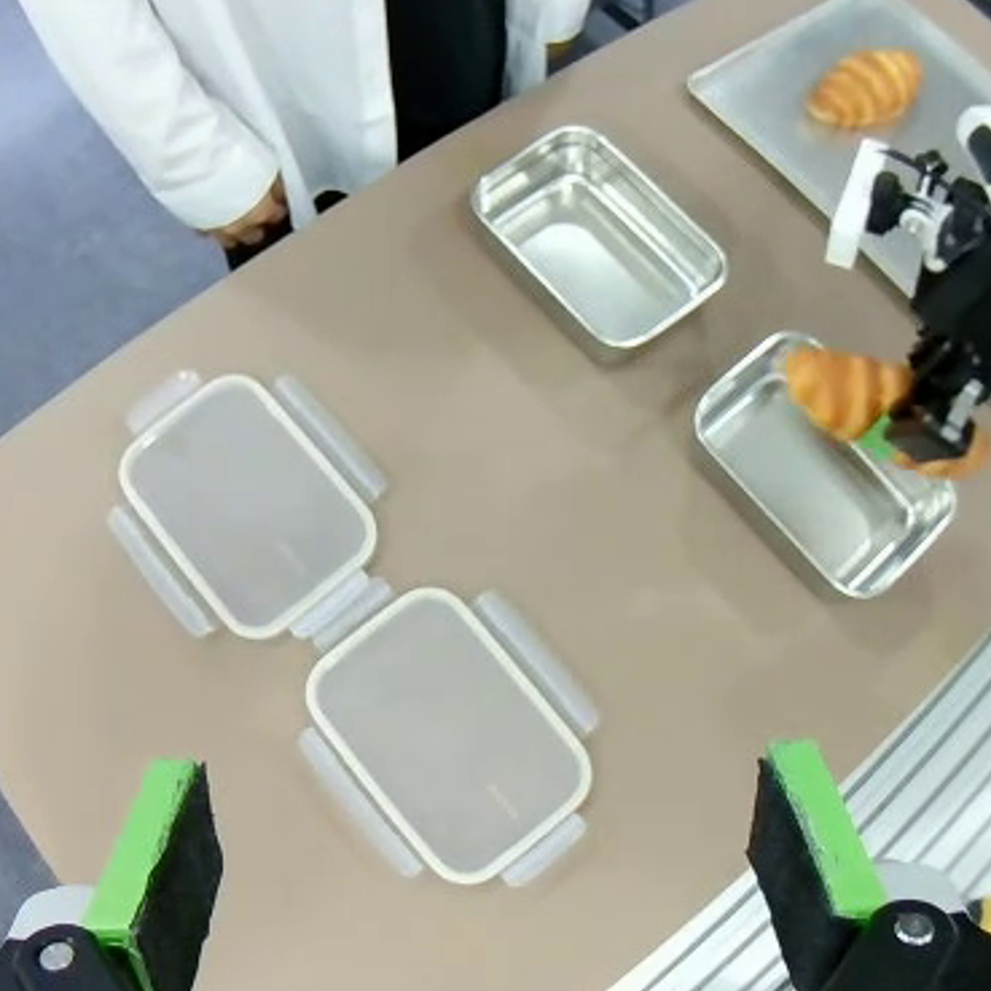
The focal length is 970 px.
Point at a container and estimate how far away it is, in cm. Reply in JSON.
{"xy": [602, 248], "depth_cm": 76.4}
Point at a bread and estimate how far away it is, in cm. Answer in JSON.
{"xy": [871, 87], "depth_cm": 78.4}
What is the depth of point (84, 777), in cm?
63.2
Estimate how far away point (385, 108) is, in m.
0.714
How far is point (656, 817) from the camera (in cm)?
63.3
